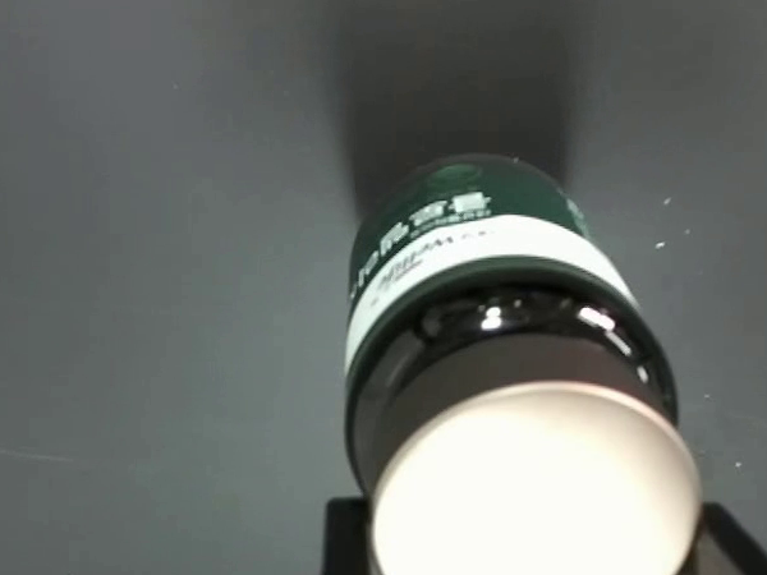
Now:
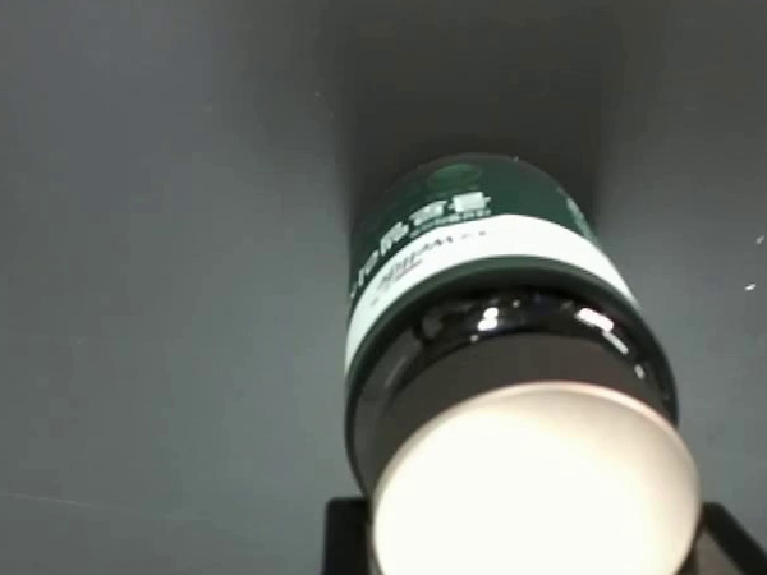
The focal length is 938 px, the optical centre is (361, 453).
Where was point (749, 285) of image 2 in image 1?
[697, 253]
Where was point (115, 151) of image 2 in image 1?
[118, 143]
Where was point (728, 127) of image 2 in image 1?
[671, 108]
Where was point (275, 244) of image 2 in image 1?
[265, 226]
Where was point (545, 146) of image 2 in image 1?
[508, 129]
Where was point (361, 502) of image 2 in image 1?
on the gripper
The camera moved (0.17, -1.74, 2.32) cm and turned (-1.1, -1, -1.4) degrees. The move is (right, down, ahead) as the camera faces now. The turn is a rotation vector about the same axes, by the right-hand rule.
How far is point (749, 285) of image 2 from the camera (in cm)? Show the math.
Same point in image 1: (697, 253)
Lens distortion: small
With the camera's turn undone = (697, 253) rotated by (1.1, 1, 1.4) degrees = (722, 241)
Disparity in y = 241 − 285 = -44 px
Pixels from centre = 241 − 453 = -212 px
Depth = (focal length × move down − pixels from centre × move ahead) / disparity = (938 × (-1.74) − (-212) × 2.32) / (-44) = (-1632.12 − (-491.84)) / (-44) = -1140.28 / (-44) = 25.9 cm
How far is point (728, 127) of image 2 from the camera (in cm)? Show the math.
Same point in image 1: (671, 108)
Lens distortion: small
With the camera's turn undone = (671, 108) rotated by (1.1, 1, 1.4) degrees = (700, 93)
Disparity in y = 93 − 127 = -34 px
Pixels from centre = 93 − 453 = -360 px
Depth = (focal length × move down − pixels from centre × move ahead) / disparity = (938 × (-1.74) − (-360) × 2.32) / (-34) = (-1632.12 − (-835.2)) / (-34) = -796.92 / (-34) = 23.4 cm
